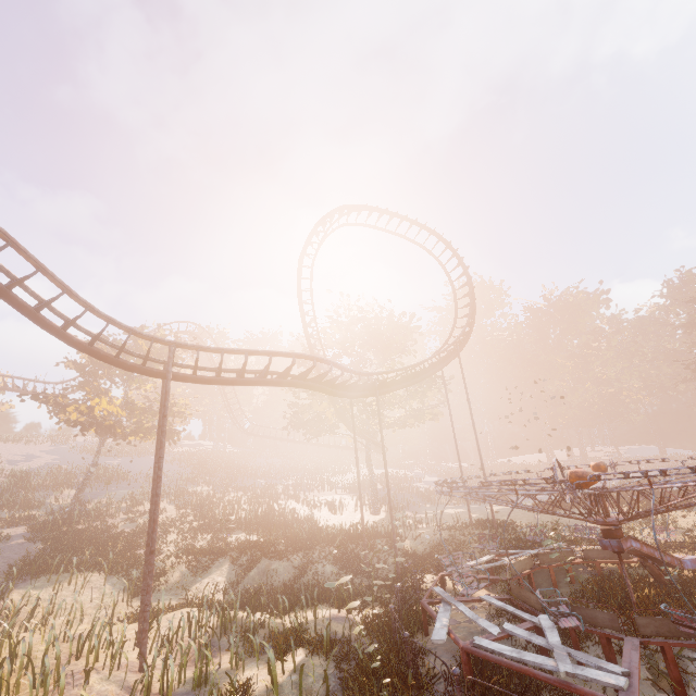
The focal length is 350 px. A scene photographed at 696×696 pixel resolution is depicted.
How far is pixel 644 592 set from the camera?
11.1 m

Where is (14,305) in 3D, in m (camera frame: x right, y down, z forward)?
(-10.04, -1.29, 10.48)

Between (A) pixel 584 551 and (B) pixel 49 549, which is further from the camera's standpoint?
(B) pixel 49 549

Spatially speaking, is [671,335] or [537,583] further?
[671,335]

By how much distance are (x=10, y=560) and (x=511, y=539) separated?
26206 mm

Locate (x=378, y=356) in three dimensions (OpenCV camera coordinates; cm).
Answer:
(298, 78, 3341)

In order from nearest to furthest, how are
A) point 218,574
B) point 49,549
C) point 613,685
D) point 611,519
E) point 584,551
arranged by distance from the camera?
point 613,685 → point 611,519 → point 584,551 → point 218,574 → point 49,549

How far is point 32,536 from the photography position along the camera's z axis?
72.8 feet

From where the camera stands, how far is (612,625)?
7.75 metres

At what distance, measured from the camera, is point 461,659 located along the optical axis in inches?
308

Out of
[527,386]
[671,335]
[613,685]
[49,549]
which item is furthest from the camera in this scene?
[671,335]

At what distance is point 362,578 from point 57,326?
16.6m

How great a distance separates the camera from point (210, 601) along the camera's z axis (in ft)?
44.6

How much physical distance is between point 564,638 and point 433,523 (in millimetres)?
15904

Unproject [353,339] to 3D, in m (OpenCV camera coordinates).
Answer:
(0.55, -0.75, 31.98)

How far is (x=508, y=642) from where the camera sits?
384 inches

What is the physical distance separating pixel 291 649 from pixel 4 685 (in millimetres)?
7280

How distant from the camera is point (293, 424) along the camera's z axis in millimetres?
31578

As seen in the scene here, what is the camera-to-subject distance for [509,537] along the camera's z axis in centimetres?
1819

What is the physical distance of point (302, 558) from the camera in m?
18.5

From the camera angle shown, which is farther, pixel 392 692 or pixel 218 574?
pixel 218 574

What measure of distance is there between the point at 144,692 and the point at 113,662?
45.9 inches

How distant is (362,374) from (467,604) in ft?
34.6
